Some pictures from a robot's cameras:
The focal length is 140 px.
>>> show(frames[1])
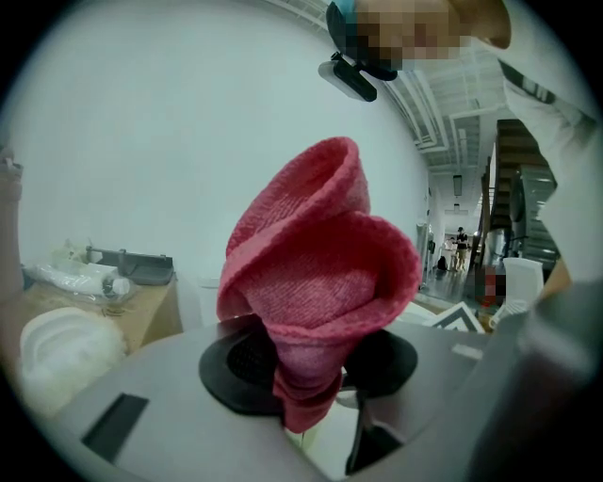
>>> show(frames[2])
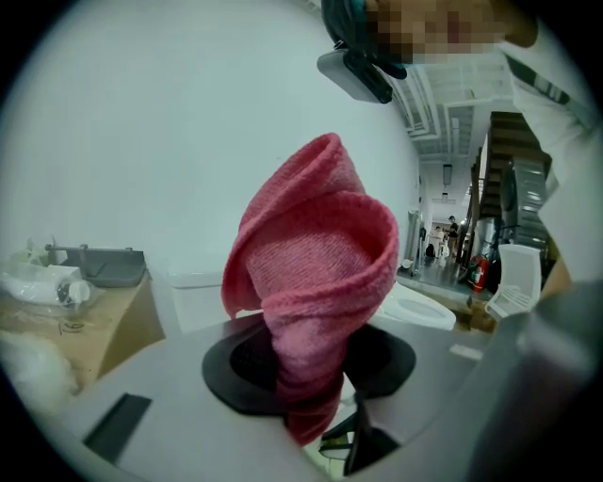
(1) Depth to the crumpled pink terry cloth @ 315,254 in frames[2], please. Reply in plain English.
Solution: Seen from the camera, the crumpled pink terry cloth @ 315,254 in frames[2] lies at a depth of 2.4 in.
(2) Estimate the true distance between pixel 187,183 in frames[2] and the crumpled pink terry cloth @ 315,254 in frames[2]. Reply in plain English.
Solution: Pixel 187,183 in frames[2] and the crumpled pink terry cloth @ 315,254 in frames[2] sit about 18.4 in from each other.
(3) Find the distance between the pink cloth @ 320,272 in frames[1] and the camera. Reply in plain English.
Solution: The distance from the camera to the pink cloth @ 320,272 in frames[1] is 2.3 in.
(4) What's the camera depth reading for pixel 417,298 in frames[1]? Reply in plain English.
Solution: Looking through the camera, pixel 417,298 in frames[1] is about 61.4 in away.
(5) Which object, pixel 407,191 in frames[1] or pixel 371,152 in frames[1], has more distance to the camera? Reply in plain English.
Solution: As for pixel 407,191 in frames[1] and pixel 371,152 in frames[1], the farther away is pixel 407,191 in frames[1].
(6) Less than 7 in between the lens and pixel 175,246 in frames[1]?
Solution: No
